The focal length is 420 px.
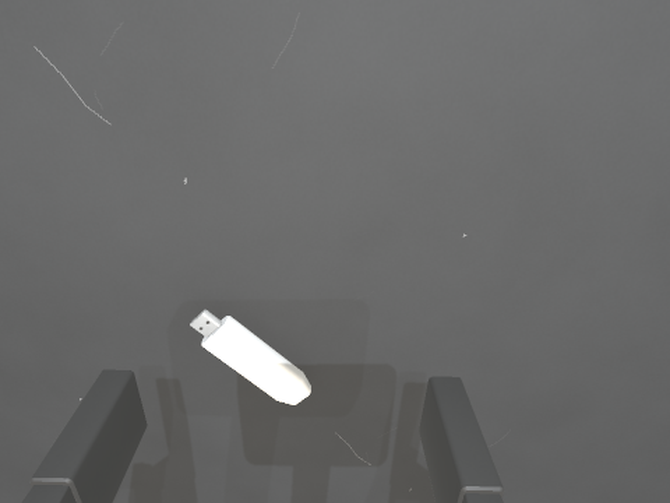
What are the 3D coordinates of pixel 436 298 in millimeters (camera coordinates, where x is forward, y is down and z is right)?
(129, 14, 31)

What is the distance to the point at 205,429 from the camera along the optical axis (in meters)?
0.163

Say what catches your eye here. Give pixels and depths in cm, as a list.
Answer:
- plug (251,358): 13.5 cm

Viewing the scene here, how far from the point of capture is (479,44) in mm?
95

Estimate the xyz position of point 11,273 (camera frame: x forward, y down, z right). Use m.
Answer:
(0.131, 0.007, -0.104)

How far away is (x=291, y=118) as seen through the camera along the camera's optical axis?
10.5cm

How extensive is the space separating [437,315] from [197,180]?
82mm

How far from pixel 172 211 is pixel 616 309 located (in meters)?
0.135

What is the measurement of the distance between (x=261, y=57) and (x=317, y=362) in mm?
96

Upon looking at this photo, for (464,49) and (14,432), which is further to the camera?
(14,432)

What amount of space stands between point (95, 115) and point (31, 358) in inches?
3.88

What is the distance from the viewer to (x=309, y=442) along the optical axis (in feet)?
0.539

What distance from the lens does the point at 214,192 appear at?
0.377 ft

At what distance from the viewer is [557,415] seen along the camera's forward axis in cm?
15.1

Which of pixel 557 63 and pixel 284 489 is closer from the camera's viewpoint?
pixel 557 63

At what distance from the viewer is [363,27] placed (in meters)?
0.095

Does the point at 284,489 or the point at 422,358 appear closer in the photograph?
the point at 422,358

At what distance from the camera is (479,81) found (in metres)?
0.099
